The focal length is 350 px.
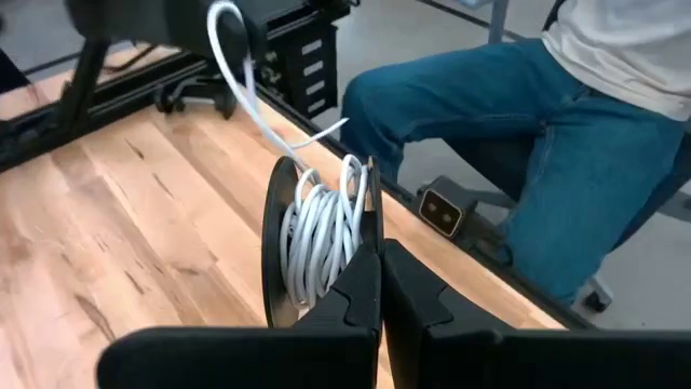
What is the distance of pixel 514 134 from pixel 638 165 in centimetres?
21.3

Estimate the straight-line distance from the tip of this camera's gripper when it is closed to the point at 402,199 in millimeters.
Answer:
293

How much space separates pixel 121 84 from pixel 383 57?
5.518 ft

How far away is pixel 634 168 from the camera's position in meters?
0.578

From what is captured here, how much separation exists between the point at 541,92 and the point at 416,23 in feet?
5.986

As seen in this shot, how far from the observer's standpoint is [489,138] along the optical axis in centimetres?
72.8

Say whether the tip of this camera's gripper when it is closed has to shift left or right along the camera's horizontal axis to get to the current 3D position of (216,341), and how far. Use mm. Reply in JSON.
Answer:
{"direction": "left", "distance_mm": 23}

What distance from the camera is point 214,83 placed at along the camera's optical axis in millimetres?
502

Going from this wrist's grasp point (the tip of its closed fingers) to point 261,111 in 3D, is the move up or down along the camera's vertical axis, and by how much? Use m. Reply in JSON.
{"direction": "up", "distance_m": 0.143}

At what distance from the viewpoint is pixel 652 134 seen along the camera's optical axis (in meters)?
0.587

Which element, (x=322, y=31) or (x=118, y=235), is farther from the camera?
(x=322, y=31)

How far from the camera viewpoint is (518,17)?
2.133m

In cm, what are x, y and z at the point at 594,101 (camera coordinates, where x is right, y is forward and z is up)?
(44.8, 63.0, 17.6)

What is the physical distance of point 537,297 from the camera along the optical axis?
0.322 m

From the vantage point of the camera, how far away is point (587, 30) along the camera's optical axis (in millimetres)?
630

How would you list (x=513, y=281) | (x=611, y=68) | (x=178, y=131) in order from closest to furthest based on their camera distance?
(x=513, y=281)
(x=178, y=131)
(x=611, y=68)

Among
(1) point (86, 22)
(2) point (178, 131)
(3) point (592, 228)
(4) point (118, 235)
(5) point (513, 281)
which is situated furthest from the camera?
(3) point (592, 228)

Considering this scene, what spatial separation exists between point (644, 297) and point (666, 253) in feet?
0.737

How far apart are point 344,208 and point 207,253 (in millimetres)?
284

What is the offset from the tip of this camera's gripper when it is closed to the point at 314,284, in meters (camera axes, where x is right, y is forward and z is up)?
(-0.021, 0.007, -0.010)

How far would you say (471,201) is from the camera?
1.081 feet

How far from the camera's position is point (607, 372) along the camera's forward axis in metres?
0.035

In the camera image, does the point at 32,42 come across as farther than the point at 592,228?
Yes

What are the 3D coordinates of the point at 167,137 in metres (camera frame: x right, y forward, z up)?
(-0.245, 0.472, 0.082)

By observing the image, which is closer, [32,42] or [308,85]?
[308,85]

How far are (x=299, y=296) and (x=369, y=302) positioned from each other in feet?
0.197

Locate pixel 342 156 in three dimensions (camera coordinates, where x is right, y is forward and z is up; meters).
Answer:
(-0.007, 0.446, 0.053)
